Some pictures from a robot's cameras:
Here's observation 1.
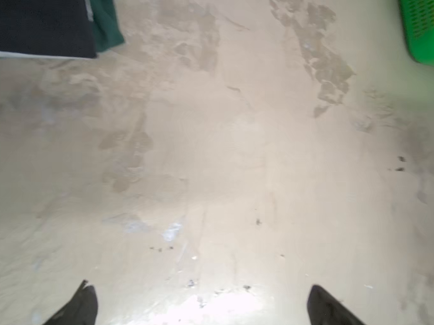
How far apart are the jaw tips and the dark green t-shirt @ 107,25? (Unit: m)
Approximately 0.217 meters.

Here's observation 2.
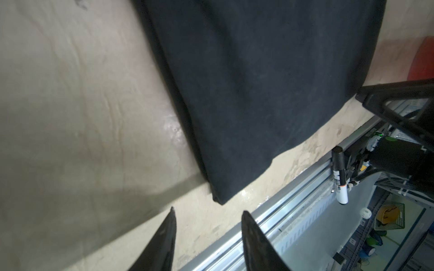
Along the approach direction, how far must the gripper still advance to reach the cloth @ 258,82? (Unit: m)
0.040 meters in the pointing direction.

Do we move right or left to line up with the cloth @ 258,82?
For the cloth @ 258,82, it's right.

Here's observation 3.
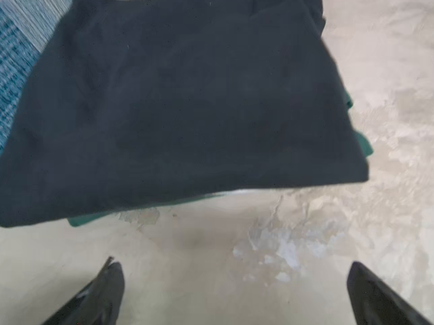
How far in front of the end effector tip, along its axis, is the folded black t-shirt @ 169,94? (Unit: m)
Roughly 0.132 meters.

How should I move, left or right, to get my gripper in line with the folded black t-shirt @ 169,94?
The folded black t-shirt @ 169,94? left.

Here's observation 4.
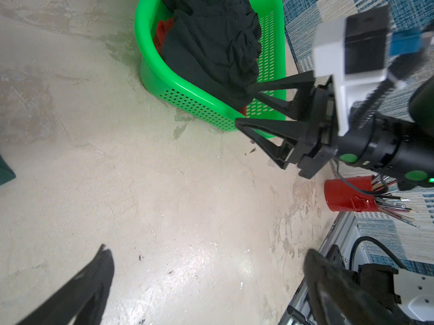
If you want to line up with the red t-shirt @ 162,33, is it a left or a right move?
Left, as far as I can tell.

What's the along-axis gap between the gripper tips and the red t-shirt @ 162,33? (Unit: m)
Around 0.266 meters forward.

